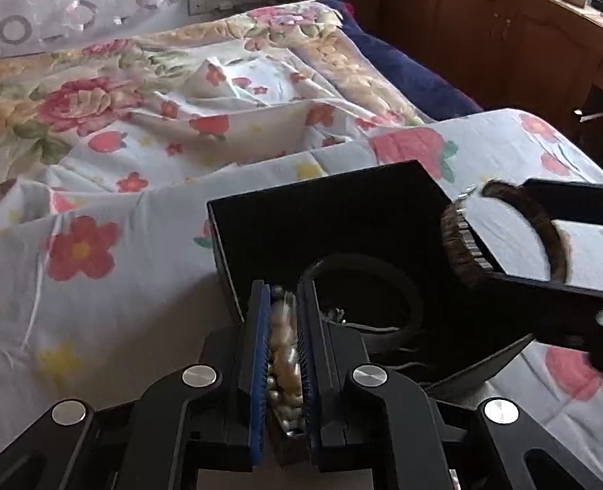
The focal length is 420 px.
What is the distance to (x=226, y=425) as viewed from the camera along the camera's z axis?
75 millimetres

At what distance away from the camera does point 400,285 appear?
0.24 meters

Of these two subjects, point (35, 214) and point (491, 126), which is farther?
point (35, 214)

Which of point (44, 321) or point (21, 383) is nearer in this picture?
point (21, 383)

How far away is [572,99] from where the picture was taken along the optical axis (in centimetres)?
109.2

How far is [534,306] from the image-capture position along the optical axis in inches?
4.64

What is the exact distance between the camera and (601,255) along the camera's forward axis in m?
0.28

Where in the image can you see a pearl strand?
[285, 381]

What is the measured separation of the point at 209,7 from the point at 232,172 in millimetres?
1843

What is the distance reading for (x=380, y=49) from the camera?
1.08 meters

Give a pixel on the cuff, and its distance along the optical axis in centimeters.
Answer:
[464, 251], 13.9 centimeters

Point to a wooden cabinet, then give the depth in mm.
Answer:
(560, 24), 1012 mm

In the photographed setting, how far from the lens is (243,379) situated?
0.08 m

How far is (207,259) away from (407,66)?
0.97 meters

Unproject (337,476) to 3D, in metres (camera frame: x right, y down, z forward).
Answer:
(0.018, 0.112, 0.181)

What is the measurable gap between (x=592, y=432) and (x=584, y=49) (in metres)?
1.26

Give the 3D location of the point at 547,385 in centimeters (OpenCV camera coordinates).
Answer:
(14.6, 8.9, 21.3)

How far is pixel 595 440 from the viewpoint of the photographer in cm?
18.7

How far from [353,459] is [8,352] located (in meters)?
0.22

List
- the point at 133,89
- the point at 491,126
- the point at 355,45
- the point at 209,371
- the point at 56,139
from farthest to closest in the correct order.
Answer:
the point at 355,45 → the point at 133,89 → the point at 56,139 → the point at 491,126 → the point at 209,371
